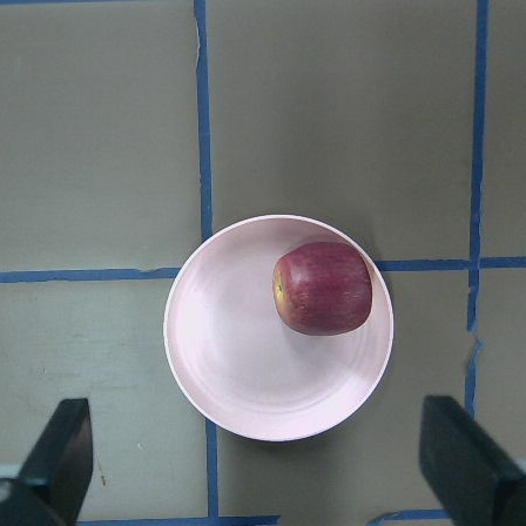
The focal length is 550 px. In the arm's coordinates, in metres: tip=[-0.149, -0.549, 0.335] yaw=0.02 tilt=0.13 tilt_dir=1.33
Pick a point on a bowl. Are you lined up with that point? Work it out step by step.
Bowl: pixel (269, 382)
Going straight down, the gripper lands at: (225, 291)
Offset right in the picture ≈ 0.038 m
Offset up in the picture ≈ -0.083 m
Picture right, in the arm's axes = (cos(yaw), sin(yaw)) = (cos(0.02), sin(0.02)) = (1.000, 0.020)
Picture up, in the arm's axes = (-sin(yaw), cos(yaw)) = (-0.020, 1.000)
Move = offset right × picture right + offset up × picture up = 0.038 × (1.000, 0.020) + (-0.083) × (-0.020, 1.000) = (0.040, -0.082) m
Target = tip + move = (-0.149, -0.549) + (0.040, -0.082) = (-0.109, -0.631) m
Length of the move = √(0.040² + (-0.082)²) = 0.091 m
Lined up (within 0.02 m)? 0.091 ≥ 0.02, so no
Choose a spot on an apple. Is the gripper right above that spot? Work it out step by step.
Apple: pixel (321, 278)
Going straight down, the gripper lands at: (225, 291)
Offset right in the picture ≈ 0.070 m
Offset up in the picture ≈ 0.017 m
Picture right, in the arm's axes = (cos(yaw), sin(yaw)) = (cos(0.02), sin(0.02)) = (1.000, 0.020)
Picture up, in the arm's axes = (-sin(yaw), cos(yaw)) = (-0.020, 1.000)
Move = offset right × picture right + offset up × picture up = 0.070 × (1.000, 0.020) + 0.017 × (-0.020, 1.000) = (0.070, 0.018) m
Target = tip + move = (-0.149, -0.549) + (0.070, 0.018) = (-0.079, -0.531) m
Length of the move = √(0.070² + 0.018²) = 0.072 m
Lined up (within 0.02 m)? 0.072 ≥ 0.02, so no
